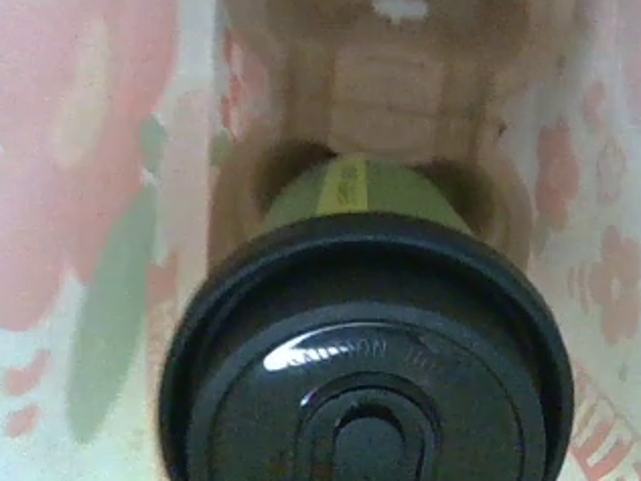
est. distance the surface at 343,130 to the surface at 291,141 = 0.8 in.
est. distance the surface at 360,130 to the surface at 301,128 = 0.8 in.
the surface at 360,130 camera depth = 11.3 in.
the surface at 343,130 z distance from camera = 11.3 in.
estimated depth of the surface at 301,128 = 11.3 in.
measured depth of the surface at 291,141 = 11.3 in.
